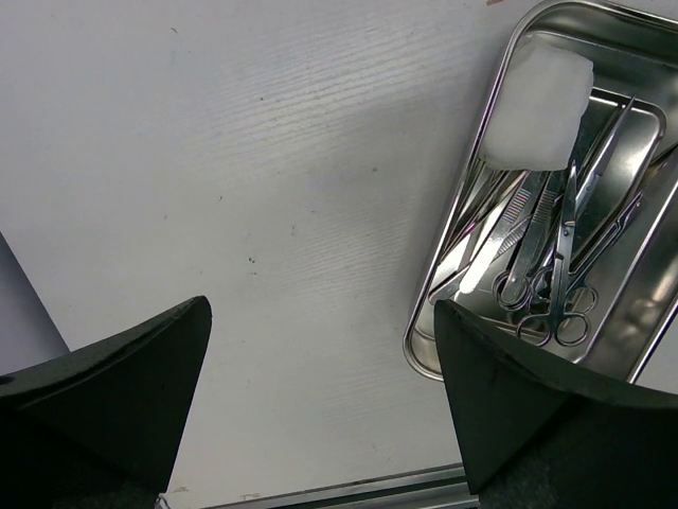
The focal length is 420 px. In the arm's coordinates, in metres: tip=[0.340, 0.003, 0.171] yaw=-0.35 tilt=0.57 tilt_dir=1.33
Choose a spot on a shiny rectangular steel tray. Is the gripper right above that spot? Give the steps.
Shiny rectangular steel tray: at (629, 45)
Spot straight below the gripper: (348, 215)
Gap right in the picture ≈ 0.165 m
Gap up in the picture ≈ 0.108 m
Picture right, in the arm's axes = (cos(yaw), sin(yaw)) = (cos(-0.35), sin(-0.35)) = (0.939, -0.343)
Picture up, in the arm's axes = (-sin(yaw), cos(yaw)) = (0.343, 0.939)
Move = gap right × picture right + gap up × picture up = 0.165 × (0.939, -0.343) + 0.108 × (0.343, 0.939) = (0.192, 0.045) m
Target = tip + move = (0.340, 0.003) + (0.192, 0.045) = (0.532, 0.048) m
Length of the move = √(0.192² + 0.045²) = 0.197 m
Lined up (within 0.02 m)? 0.197 ≥ 0.02, so no
